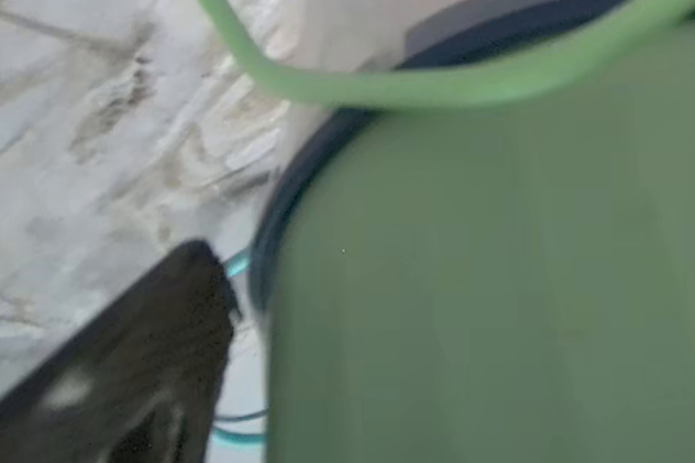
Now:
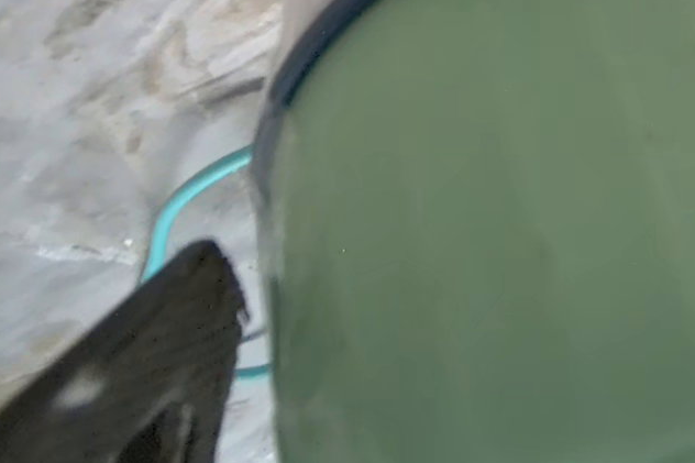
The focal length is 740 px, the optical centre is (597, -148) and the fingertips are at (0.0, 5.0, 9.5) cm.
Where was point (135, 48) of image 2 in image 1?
[154, 149]
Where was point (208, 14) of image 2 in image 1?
[220, 114]
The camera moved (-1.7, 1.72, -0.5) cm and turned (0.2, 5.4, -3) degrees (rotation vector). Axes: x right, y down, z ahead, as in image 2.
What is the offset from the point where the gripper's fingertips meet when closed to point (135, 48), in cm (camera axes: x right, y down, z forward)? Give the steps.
Same point in image 1: (154, 149)
Lens distortion: small
Without the rotation = (154, 149) rotated by (-0.2, -5.4, 3) degrees = (36, 145)
Disparity in x = 36 - 135 = -99 px
Pixels from centre = 36 - 597 = -561 px
Depth = (focal length * move right - pixels from centre * move ahead) / disparity = (740 * (-1.7) - (-561) * (-0.5)) / (-99) = (-1258 - 280.5) / (-99) = -1538.5 / (-99) = 15.5 cm
Right of the camera: about -9.6 cm
Down from the camera: about 3.9 cm
From the fingertips = (right, down, depth) - fingertips = (-9.6, 3.9, 15.5) - (0.0, 5.0, 9.5) = (-9.6, -1.1, 6.0) cm
Between the fingers? no
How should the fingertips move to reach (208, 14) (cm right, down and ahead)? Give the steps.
Same point in image 1: (220, 114)
Lens distortion: small, but non-square pixels can throw off triangulation
Depth by eye: about 16.0 cm
Right of the camera: about -8.4 cm
Down from the camera: about 3.3 cm
From the fingertips = (right, down, depth) - fingertips = (-8.4, 3.3, 16.0) - (0.0, 5.0, 9.5) = (-8.4, -1.7, 6.5) cm
Between the fingers? no
